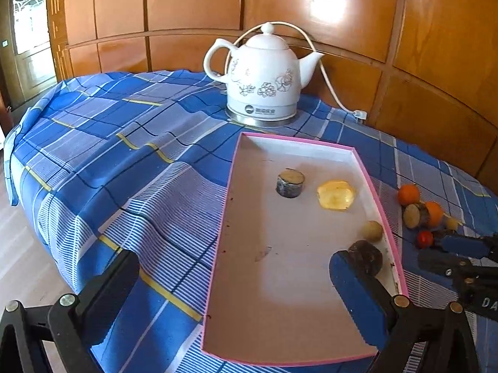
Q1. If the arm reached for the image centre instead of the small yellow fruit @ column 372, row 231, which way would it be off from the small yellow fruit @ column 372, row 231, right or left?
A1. left

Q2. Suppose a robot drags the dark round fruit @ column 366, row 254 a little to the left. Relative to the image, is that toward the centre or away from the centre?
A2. toward the centre

